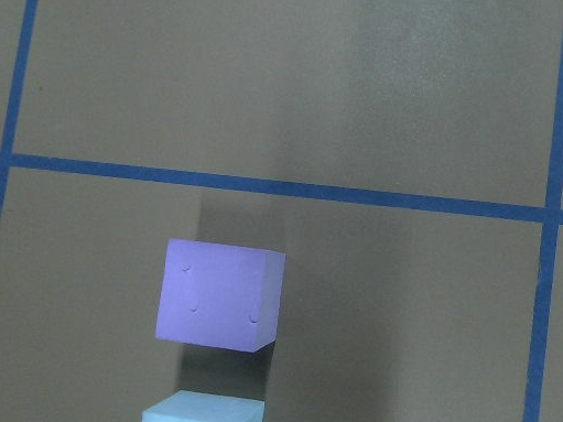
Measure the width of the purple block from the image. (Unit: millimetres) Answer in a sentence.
To fit around the purple block, the fingers should spread 76 millimeters.
